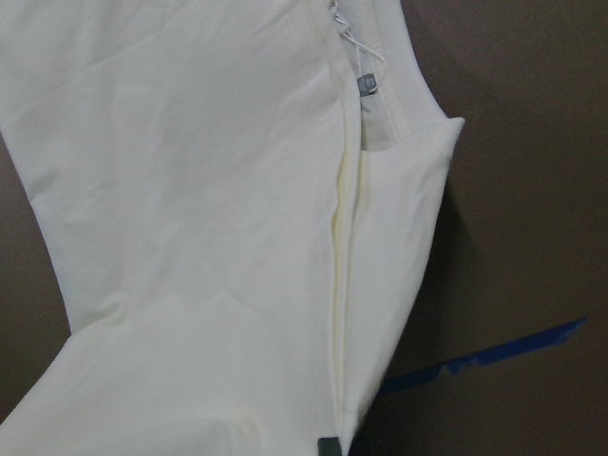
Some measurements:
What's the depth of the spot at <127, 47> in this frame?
~34.2 cm
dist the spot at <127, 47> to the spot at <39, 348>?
~27.9 cm
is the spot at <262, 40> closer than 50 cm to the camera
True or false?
true
